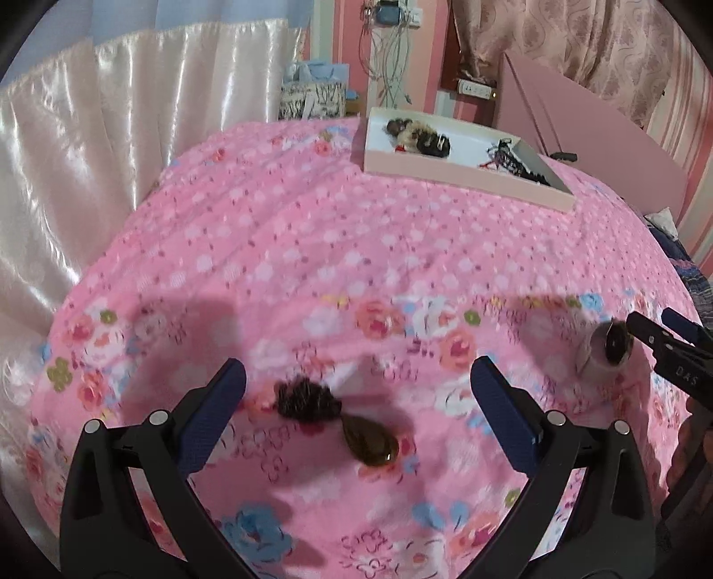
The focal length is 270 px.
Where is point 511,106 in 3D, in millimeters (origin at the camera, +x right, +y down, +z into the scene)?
(630, -720, 809)

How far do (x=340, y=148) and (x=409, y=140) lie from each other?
10.8 cm

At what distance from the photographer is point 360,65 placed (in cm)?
85.1

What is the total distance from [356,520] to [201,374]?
0.428 feet

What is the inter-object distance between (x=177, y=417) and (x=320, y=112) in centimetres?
78.7

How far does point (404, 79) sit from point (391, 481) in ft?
4.03

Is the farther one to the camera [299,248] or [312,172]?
[312,172]

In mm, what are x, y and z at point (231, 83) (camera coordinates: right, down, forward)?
(-266, -429, 426)

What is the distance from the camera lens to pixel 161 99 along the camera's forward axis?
0.27 meters

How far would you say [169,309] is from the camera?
0.589 feet

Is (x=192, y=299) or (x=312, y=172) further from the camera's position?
(x=312, y=172)

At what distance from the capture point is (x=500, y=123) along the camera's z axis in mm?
867

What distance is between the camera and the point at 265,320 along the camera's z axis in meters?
0.19

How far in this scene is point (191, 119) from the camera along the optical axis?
37.2cm

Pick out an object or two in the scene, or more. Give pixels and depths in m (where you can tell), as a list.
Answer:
- cream satin curtain (111, 133)
- brown teardrop pendant (352, 423): 0.145 m

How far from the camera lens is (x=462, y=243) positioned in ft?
0.84

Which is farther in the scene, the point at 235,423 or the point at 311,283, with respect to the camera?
the point at 311,283

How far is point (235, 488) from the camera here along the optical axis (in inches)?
4.45
